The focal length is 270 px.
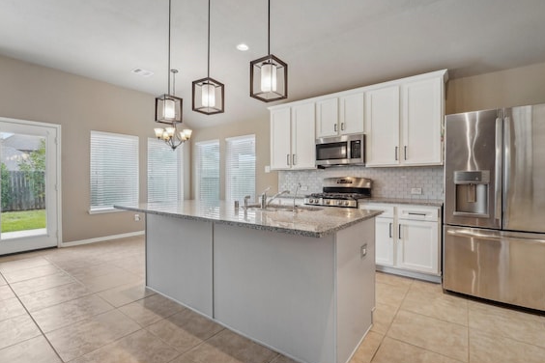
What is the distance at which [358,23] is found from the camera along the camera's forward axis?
3052 millimetres

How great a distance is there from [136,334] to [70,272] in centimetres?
205

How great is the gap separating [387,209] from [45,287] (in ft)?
13.2

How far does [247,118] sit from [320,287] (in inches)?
181

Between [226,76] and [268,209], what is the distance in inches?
116

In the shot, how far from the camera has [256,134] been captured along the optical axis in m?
5.65

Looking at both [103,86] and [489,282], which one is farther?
[103,86]

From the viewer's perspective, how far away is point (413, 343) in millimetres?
1995

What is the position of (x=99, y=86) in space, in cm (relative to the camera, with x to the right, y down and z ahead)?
(-321, -177, 515)

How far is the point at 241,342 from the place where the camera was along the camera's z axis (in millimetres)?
2034

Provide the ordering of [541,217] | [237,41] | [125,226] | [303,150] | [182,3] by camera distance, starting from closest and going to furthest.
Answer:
[541,217]
[182,3]
[237,41]
[303,150]
[125,226]

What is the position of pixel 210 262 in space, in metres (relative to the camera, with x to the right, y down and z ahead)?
(-0.52, 0.68, 2.34)

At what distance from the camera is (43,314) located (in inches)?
97.2

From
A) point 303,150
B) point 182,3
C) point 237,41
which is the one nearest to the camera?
point 182,3

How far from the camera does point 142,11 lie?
3.04 metres

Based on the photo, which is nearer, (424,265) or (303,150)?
(424,265)

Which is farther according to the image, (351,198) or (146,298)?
(351,198)

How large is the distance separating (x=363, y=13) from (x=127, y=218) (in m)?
5.38

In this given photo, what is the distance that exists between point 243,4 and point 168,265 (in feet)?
9.08

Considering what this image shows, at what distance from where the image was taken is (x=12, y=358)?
187 centimetres

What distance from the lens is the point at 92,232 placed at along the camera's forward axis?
16.8 ft

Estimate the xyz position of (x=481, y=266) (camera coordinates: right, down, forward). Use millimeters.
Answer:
(2038, 832, 2638)

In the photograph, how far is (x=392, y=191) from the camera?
3976 millimetres
